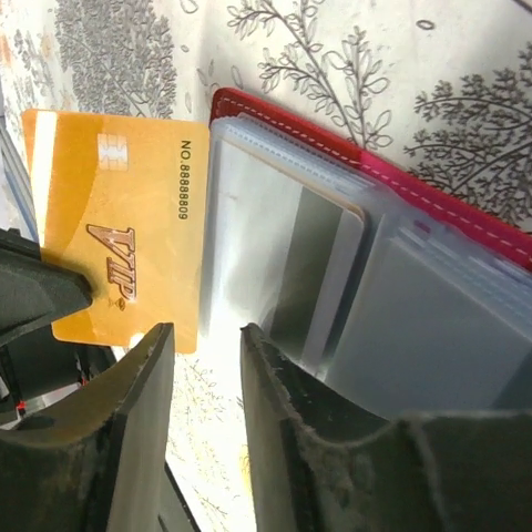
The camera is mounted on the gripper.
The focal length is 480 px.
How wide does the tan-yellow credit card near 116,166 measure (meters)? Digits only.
0.053

